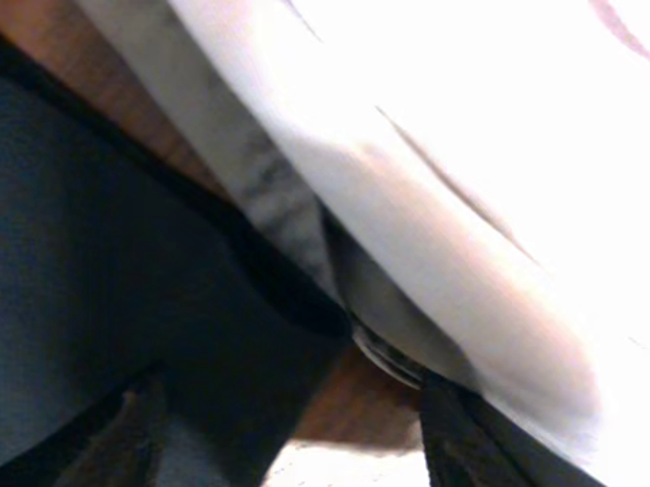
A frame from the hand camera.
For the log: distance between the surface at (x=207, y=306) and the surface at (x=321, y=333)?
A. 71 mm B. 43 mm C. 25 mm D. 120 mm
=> C.
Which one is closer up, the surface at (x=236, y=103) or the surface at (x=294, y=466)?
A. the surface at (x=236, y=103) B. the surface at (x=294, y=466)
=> A.
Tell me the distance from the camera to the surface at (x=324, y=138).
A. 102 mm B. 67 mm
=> B.
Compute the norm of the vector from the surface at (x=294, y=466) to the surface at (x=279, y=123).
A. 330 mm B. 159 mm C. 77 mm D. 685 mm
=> C.
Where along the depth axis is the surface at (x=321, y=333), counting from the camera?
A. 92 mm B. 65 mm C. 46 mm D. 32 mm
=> A.
